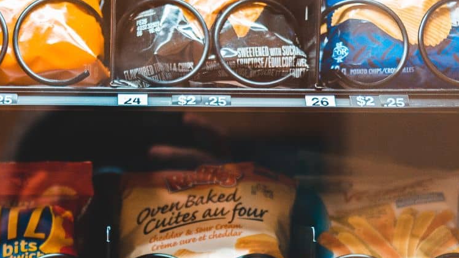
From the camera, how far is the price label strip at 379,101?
65.0 centimeters
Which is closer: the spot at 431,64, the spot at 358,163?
the spot at 431,64
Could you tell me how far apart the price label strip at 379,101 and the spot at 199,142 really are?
22.0 centimeters
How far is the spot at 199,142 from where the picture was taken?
80.3 centimeters
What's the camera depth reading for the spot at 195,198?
74.5 centimeters
